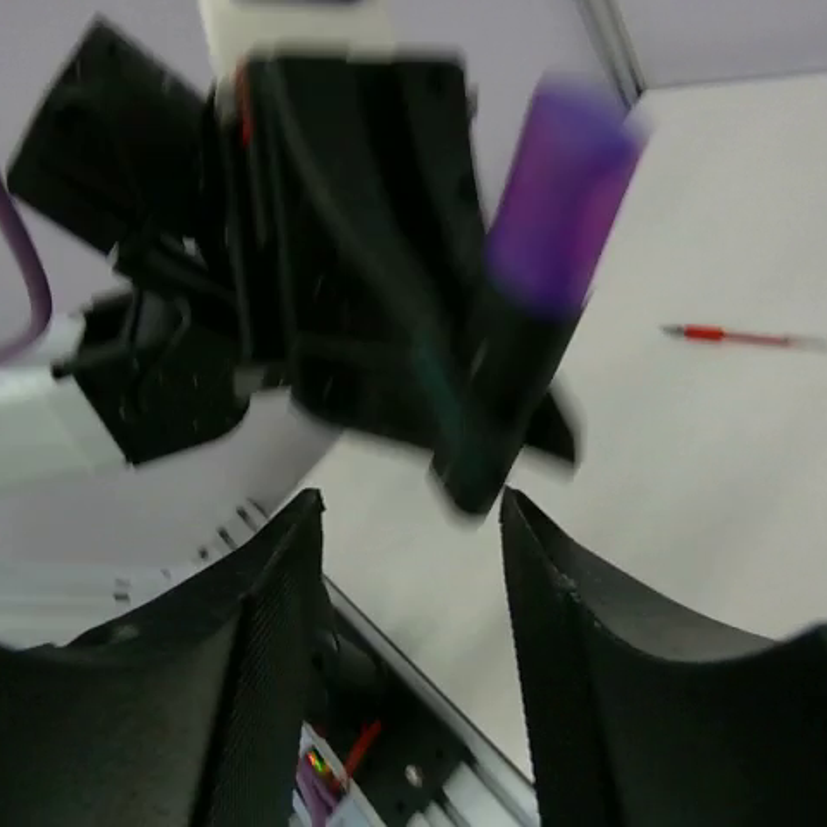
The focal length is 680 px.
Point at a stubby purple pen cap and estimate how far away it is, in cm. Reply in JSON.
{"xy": [578, 155], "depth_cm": 11.6}
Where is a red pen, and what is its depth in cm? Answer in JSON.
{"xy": [684, 331], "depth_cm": 56.3}
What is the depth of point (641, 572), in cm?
45.1
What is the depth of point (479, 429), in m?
0.14
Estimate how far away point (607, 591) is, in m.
0.09
